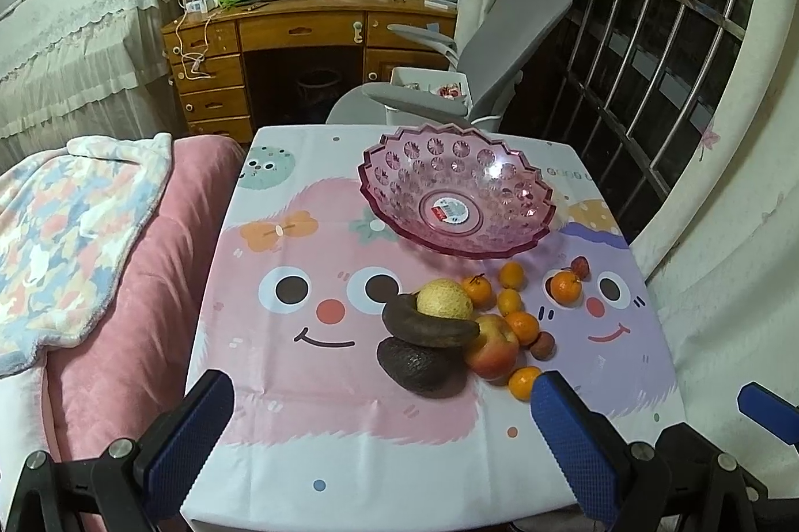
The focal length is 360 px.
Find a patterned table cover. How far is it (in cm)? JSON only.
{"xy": [324, 448], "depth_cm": 33.0}
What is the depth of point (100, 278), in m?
0.551
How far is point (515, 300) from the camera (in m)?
0.410
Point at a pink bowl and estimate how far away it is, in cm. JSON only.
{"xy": [449, 188], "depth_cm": 54.9}
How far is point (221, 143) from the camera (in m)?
0.813
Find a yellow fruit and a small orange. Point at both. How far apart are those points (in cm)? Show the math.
Yellow fruit: at (442, 297), depth ≈ 35.5 cm
Small orange: at (525, 326), depth ≈ 37.4 cm
Difference in the image plane ≈ 10.7 cm
Depth difference = 37.4 − 35.5 = 1.9 cm
Distance = √(difference in the image plane² + depth difference²) = √(10.7² + 1.9²) = 10.9 cm
